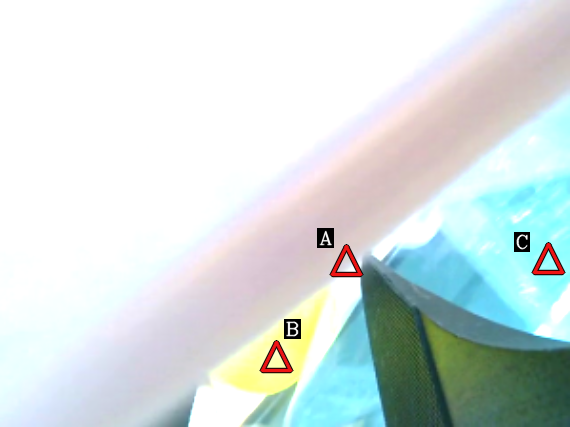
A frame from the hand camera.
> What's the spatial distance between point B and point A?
86 mm.
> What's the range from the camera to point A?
255 mm.
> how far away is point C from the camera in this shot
268 mm.
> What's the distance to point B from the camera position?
249 mm.
